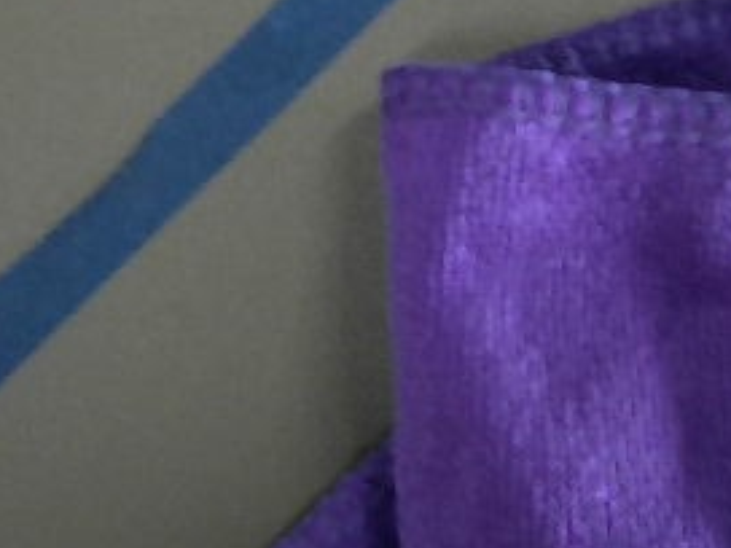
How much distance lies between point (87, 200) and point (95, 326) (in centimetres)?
1.6

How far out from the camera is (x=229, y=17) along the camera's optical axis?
0.159 meters

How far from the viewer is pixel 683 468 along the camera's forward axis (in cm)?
13.6

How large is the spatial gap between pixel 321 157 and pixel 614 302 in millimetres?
45

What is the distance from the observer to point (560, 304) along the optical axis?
0.136 metres

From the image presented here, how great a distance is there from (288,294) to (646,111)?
5.4 cm

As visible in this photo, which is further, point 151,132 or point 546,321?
point 151,132

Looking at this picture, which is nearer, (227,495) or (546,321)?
(546,321)

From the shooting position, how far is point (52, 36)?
0.160 meters

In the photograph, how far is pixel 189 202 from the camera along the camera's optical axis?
0.528ft

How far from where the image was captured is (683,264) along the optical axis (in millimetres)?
137

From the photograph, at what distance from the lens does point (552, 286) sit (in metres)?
0.136

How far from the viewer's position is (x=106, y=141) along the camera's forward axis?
16.1 cm

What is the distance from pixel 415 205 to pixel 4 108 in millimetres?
58

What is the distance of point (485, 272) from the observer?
134 mm

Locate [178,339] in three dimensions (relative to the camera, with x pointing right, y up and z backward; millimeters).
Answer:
(-24, -9, -162)

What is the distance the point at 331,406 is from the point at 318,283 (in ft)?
0.053

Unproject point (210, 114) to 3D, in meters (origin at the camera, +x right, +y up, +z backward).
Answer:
(-0.019, 0.020, -0.160)

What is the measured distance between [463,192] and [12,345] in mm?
65

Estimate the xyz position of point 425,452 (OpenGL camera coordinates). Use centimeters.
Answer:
(0.7, -2.0, -13.9)

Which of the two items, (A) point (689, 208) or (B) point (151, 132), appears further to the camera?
(B) point (151, 132)
